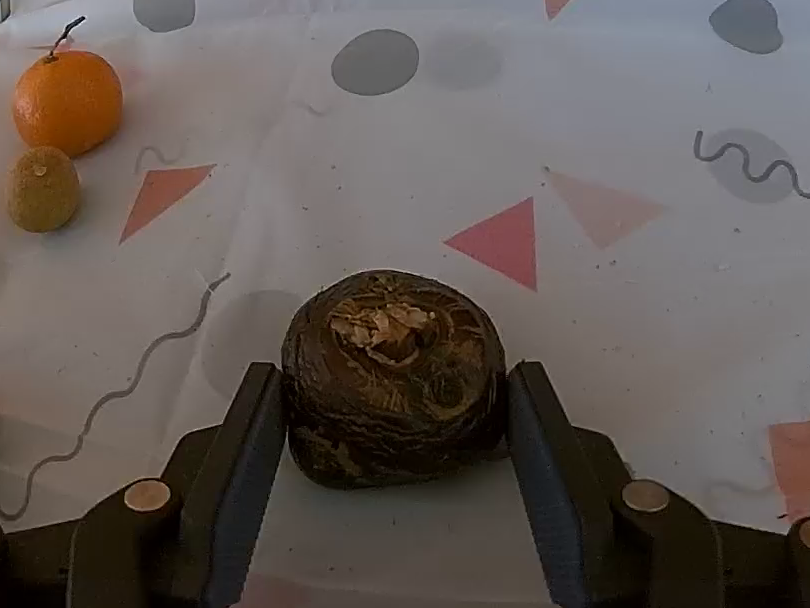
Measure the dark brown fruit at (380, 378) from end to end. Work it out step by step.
Actual size ≈ 4.2 cm
Edge pixels: (284, 388), (506, 366)
Apparent size = √((506 − 284)² + (388 − 366)²) = 223 px
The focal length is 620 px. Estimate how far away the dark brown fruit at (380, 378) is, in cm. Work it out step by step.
Depth = focal length × actual size ÷ apparent size = 620 × 4.2 ÷ 223 = 11.7 cm
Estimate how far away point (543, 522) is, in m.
0.085
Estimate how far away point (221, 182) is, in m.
0.178
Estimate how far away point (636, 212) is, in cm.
15.3
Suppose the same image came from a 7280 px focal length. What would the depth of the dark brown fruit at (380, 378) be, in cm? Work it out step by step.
Depth = focal length × actual size ÷ apparent size = 7280 × 4.2 ÷ 223 = 137.1 cm
